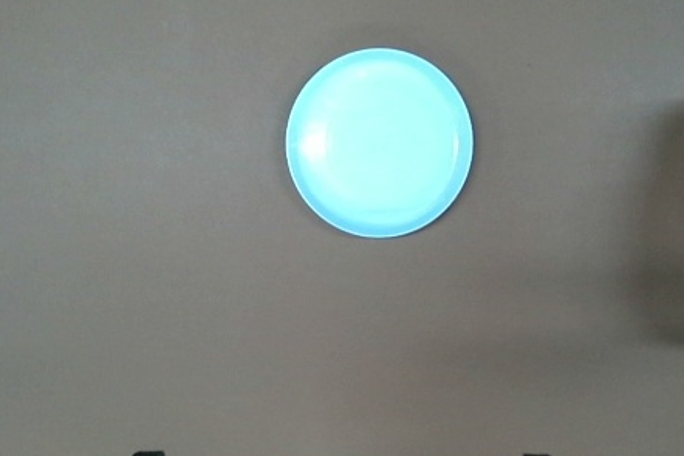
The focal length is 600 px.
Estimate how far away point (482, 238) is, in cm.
62.4
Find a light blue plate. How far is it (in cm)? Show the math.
Position in the image: (381, 124)
Edges: (379, 48), (379, 237)
Apparent size = 237 - 48 = 189 px
Actual size ~ 18.5 cm
Depth = focal length * actual size / apparent size = 600 * 18.5 / 189 = 58.7 cm
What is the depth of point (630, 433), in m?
0.649
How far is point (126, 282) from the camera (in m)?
0.631
